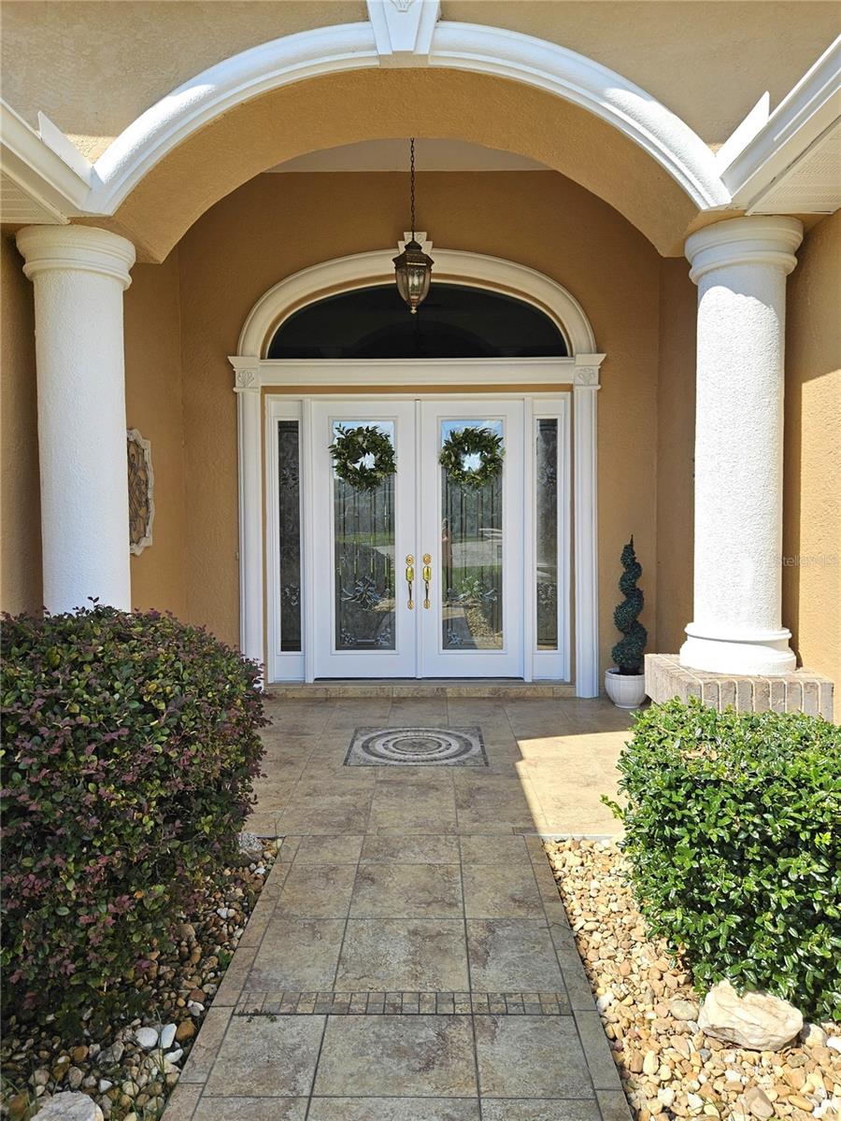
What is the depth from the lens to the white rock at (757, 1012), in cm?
244.7
